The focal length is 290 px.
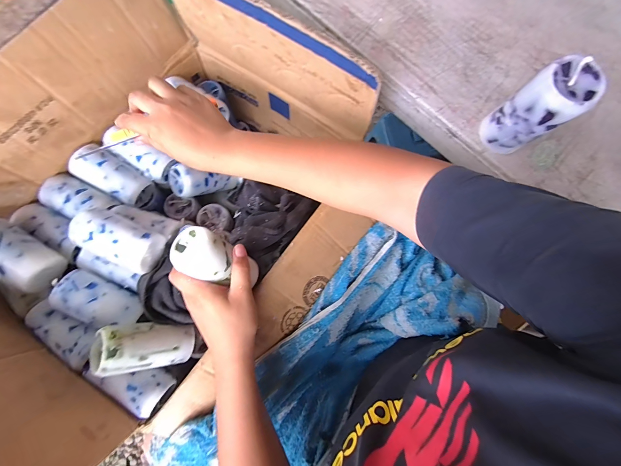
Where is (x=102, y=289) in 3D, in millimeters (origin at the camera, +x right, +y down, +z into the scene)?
(-252, 68, 347)

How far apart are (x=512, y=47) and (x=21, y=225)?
0.631 metres

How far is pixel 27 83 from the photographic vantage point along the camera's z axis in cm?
32.0

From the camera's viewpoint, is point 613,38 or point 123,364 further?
point 613,38

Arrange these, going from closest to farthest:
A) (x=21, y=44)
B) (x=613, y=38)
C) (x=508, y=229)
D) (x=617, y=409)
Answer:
(x=617, y=409)
(x=508, y=229)
(x=21, y=44)
(x=613, y=38)

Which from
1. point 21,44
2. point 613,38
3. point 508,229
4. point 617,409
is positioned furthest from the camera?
point 613,38

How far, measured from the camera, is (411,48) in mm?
337

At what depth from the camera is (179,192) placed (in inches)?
17.02

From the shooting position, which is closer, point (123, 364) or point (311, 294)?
point (123, 364)

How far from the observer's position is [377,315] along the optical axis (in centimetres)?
46.2

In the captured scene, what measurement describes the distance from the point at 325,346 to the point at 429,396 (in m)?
0.178

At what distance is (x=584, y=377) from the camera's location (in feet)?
0.517

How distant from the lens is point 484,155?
0.330 m

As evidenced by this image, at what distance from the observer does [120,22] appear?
0.351 metres

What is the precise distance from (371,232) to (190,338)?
0.910ft

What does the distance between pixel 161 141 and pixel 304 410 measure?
1.349ft

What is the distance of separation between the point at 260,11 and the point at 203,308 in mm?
308

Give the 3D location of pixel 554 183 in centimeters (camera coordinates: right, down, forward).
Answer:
(27.4, -5.5, 32.5)

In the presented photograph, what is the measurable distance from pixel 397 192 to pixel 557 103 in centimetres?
14.3

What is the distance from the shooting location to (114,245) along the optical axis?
325 millimetres

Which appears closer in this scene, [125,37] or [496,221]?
[496,221]

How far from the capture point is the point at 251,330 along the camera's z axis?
313mm

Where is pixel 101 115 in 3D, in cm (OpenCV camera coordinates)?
(-28.5, -16.0, 38.8)
